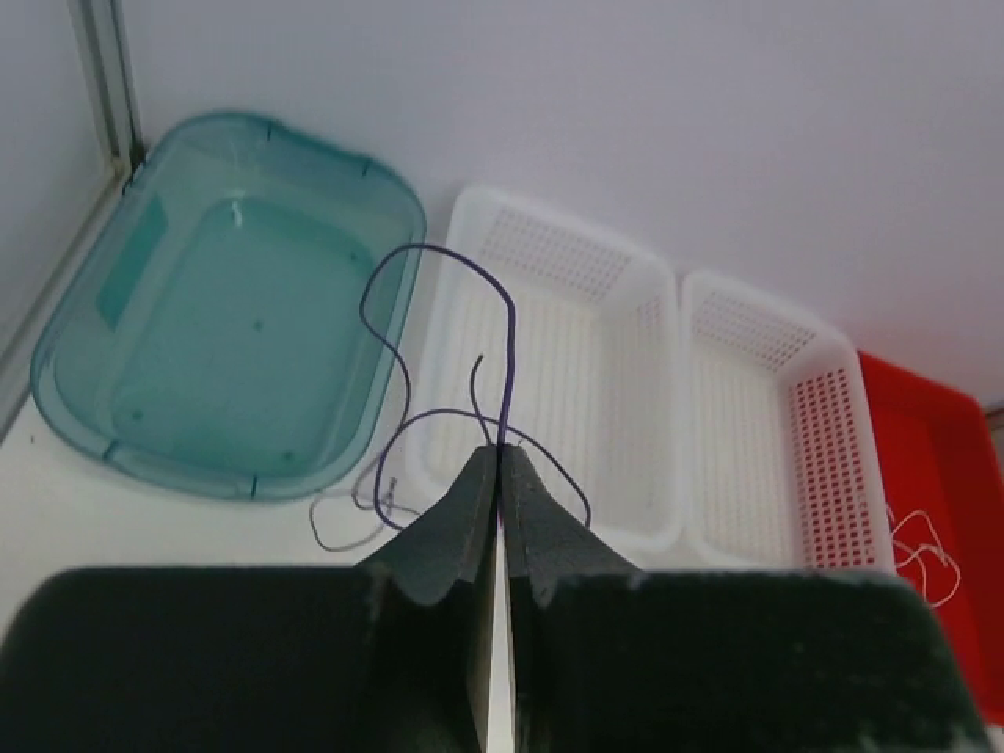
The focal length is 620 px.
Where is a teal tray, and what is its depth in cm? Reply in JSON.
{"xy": [207, 361], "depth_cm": 56.8}
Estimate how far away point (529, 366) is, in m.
0.700
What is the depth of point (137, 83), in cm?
59.8
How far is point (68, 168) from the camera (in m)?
0.572
